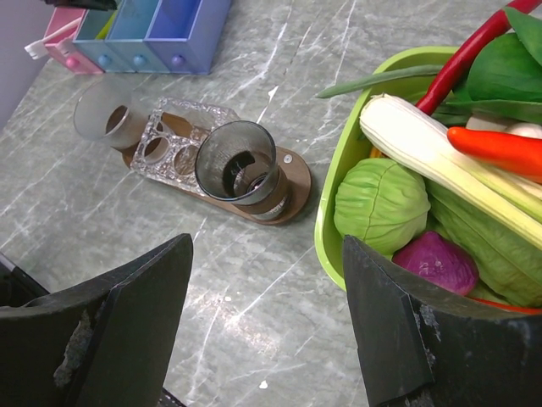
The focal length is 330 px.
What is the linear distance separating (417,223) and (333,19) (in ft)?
1.140

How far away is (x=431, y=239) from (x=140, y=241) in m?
0.384

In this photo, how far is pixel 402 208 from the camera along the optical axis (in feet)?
0.981

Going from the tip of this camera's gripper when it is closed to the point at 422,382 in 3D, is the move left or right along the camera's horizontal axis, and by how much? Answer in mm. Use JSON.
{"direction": "right", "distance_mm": 35}

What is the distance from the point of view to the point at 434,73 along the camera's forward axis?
35.0 centimetres

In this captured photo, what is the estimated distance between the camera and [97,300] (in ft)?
0.250

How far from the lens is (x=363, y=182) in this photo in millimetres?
308

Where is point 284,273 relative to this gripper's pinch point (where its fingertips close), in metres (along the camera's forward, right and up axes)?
(0.259, 0.015, -0.069)

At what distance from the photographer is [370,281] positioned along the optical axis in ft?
0.337

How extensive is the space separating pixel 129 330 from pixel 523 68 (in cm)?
33.6

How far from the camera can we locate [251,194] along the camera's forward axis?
302 millimetres

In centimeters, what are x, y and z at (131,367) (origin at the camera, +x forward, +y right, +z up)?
(8.9, -3.9, -4.5)

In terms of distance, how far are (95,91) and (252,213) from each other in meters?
0.249

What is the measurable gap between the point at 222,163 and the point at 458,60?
0.259 m

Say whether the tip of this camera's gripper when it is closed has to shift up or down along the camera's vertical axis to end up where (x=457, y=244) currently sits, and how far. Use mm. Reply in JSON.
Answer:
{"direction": "down", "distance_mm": 23}

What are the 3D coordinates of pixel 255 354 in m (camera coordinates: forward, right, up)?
(0.391, -0.026, -0.179)

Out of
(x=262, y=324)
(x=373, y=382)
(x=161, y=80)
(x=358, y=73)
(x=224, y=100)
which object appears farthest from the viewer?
(x=161, y=80)

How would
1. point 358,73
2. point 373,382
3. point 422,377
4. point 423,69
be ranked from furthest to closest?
point 358,73
point 423,69
point 373,382
point 422,377

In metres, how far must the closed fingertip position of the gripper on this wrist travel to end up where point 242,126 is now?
0.202

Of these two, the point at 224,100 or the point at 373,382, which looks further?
the point at 224,100

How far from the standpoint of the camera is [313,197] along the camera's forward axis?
424mm

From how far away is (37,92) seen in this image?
0.647 metres

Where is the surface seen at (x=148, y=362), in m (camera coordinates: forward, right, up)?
(0.100, -0.039, -0.049)

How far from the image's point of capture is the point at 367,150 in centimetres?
39.0

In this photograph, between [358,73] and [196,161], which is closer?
[196,161]

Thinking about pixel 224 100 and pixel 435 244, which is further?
pixel 224 100

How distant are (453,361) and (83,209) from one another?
22.90 inches
